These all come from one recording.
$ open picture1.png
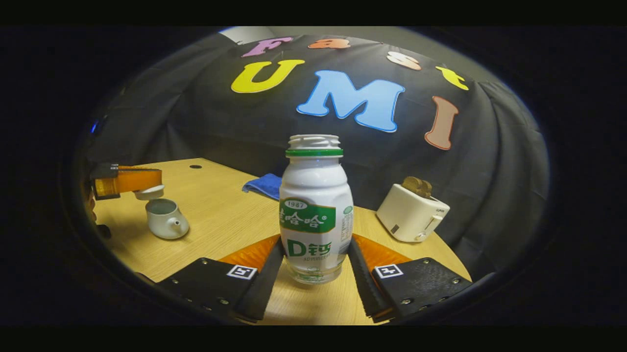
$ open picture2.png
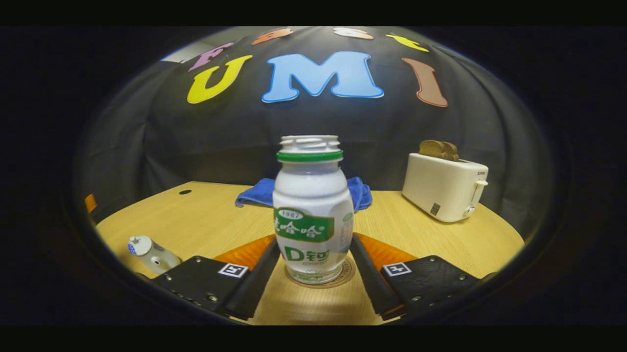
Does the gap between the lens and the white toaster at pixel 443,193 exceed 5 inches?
Yep.
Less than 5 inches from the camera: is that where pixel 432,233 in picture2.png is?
Nope.
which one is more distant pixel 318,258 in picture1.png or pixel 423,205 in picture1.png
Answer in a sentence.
Of pixel 318,258 in picture1.png and pixel 423,205 in picture1.png, the one with the larger depth is pixel 423,205 in picture1.png.
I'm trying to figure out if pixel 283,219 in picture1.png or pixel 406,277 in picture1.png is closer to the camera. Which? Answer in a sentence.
Of pixel 283,219 in picture1.png and pixel 406,277 in picture1.png, the camera is closer to pixel 406,277 in picture1.png.
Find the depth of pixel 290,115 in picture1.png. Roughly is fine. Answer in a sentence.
The range from the camera to pixel 290,115 in picture1.png is 20 inches.
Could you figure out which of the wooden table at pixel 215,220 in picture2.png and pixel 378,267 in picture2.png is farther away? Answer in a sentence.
Depth comparison of the wooden table at pixel 215,220 in picture2.png and pixel 378,267 in picture2.png: the farther is the wooden table at pixel 215,220 in picture2.png.
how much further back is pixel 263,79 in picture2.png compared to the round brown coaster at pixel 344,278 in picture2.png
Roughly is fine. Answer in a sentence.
Measured from the camera, pixel 263,79 in picture2.png sits behind the round brown coaster at pixel 344,278 in picture2.png by 8 inches.
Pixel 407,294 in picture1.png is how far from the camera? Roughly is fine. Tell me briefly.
The depth at pixel 407,294 in picture1.png is 2 inches.
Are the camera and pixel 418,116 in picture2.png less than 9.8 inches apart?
Nope.
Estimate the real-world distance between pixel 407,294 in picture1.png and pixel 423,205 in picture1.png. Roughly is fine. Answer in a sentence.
Going straight from pixel 407,294 in picture1.png to pixel 423,205 in picture1.png covers 13 inches.
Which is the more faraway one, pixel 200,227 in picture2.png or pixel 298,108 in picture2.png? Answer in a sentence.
From the camera's viewpoint, the farther of pixel 200,227 in picture2.png and pixel 298,108 in picture2.png is pixel 298,108 in picture2.png.
